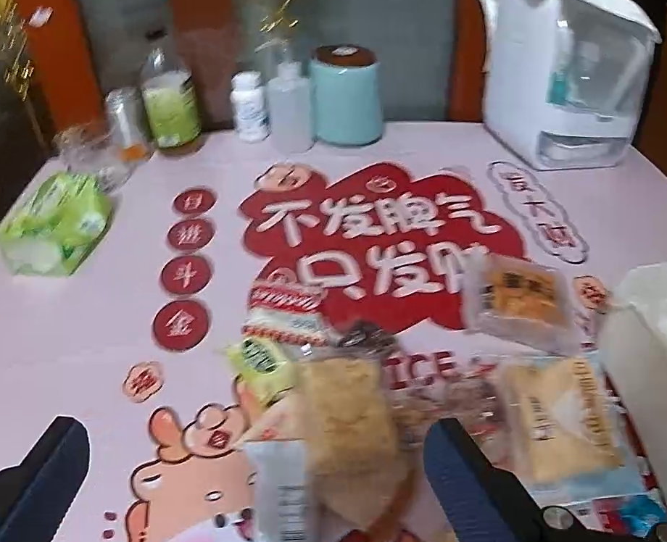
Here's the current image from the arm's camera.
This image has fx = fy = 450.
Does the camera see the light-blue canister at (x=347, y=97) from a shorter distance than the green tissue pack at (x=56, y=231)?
no
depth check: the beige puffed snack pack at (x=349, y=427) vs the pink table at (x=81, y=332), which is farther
The pink table is further.
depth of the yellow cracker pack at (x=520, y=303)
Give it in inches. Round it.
Roughly 14in from the viewpoint.
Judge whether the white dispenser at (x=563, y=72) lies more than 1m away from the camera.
no
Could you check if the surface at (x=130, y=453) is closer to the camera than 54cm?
yes
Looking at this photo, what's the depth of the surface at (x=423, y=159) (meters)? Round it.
0.61m from the camera.
